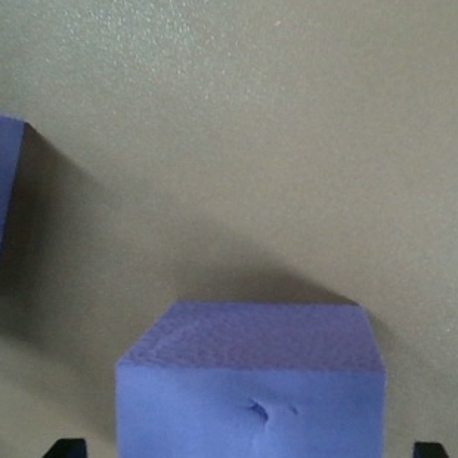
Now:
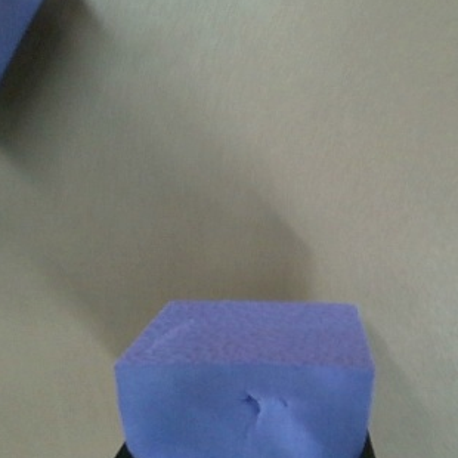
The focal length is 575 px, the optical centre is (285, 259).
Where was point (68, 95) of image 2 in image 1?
[75, 261]
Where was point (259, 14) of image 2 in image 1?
[256, 107]
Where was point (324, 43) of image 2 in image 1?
[339, 115]
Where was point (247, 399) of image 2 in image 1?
moved
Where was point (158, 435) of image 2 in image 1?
moved
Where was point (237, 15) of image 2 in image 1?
[232, 116]
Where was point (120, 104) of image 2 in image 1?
[134, 253]
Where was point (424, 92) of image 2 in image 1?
out of view
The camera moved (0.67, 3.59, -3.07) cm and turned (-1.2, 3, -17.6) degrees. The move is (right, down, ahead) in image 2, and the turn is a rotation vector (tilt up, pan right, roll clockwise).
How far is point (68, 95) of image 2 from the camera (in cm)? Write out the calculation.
In image 1: (75, 261)
Lens distortion: small
With the camera's turn undone = (75, 261) rotated by (1.2, -3, 17.6) degrees = (52, 179)
Disparity in y = 179 - 95 = 84 px
Pixels from centre = 179 - 259 = -80 px
Depth = (focal length * move down - pixels from centre * move ahead) / disparity = (575 * 3.59 - (-80) * (-3.07)) / 84 = (2064.25 - 245.6) / 84 = 1818.65 / 84 = 21.7 cm
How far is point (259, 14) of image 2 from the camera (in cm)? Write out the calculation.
In image 1: (256, 107)
Lens distortion: small
With the camera's turn undone = (256, 107) rotated by (1.2, -3, 17.6) degrees = (276, 88)
Disparity in y = 88 - 14 = 74 px
Pixels from centre = 88 - 259 = -171 px
Depth = (focal length * move down - pixels from centre * move ahead) / disparity = (575 * 3.59 - (-171) * (-3.07)) / 74 = (2064.25 - 524.97) / 74 = 1539.28 / 74 = 20.8 cm
